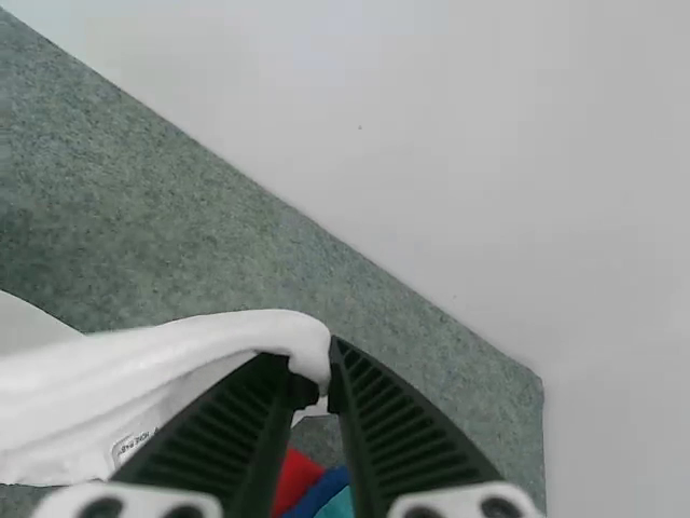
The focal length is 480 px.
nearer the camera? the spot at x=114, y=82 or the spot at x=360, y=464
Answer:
the spot at x=360, y=464
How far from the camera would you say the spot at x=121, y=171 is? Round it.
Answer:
43 cm
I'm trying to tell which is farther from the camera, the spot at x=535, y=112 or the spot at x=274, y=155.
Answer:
the spot at x=274, y=155
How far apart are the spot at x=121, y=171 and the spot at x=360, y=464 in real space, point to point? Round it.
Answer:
41 cm
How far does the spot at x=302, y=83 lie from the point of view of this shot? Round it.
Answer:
44 cm
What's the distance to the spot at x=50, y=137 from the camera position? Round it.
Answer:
40 cm
